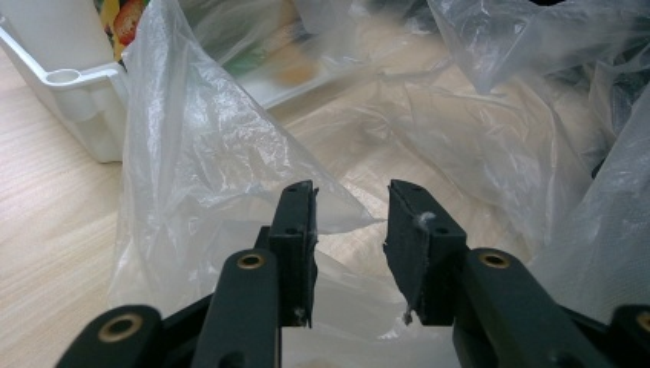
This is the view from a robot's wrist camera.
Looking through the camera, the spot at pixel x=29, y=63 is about 192 mm away.
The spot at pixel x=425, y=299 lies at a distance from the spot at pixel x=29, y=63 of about 246 mm.
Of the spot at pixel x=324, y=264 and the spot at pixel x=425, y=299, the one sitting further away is the spot at pixel x=324, y=264.
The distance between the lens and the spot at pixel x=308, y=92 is 329 mm.
